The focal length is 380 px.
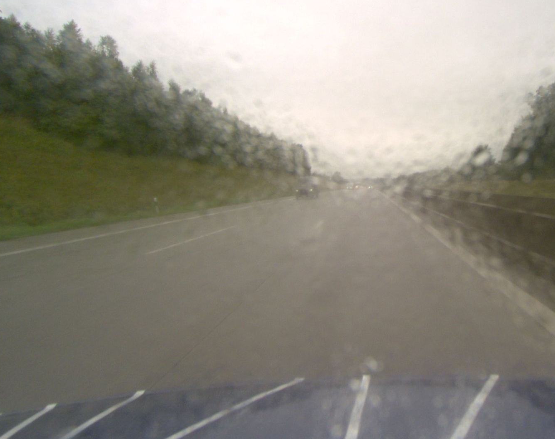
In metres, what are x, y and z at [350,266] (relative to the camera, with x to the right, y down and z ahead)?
(1.53, 0.94, 7.56)

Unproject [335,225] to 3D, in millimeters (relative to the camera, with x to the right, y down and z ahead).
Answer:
(2438, 217, 14769)

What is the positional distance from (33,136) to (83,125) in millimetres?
3828

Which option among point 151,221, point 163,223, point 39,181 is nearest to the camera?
point 163,223

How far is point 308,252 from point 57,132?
33.9 metres

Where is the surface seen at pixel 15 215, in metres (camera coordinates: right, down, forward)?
(-11.14, -0.35, 20.28)

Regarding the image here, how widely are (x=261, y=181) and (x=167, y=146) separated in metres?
21.4

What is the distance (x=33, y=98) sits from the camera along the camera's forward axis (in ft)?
121

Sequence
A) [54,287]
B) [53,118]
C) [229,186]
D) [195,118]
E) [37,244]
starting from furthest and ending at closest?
[195,118] → [229,186] → [53,118] → [37,244] → [54,287]

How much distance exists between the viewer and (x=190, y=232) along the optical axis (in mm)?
15250

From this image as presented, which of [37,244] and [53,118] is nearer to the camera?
[37,244]

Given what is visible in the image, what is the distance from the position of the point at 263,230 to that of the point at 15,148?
22.8 m

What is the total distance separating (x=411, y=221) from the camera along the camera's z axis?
14769 millimetres

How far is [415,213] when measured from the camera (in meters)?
18.1

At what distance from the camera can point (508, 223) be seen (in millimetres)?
6672

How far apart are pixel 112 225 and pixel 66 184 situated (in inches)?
351

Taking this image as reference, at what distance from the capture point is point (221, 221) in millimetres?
19071

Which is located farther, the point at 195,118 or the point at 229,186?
the point at 195,118

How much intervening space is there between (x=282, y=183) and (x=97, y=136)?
149 ft

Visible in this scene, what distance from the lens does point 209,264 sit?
349 inches

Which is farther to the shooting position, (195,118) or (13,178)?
(195,118)

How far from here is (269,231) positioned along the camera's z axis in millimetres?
14184

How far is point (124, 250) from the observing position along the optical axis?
11.9 meters
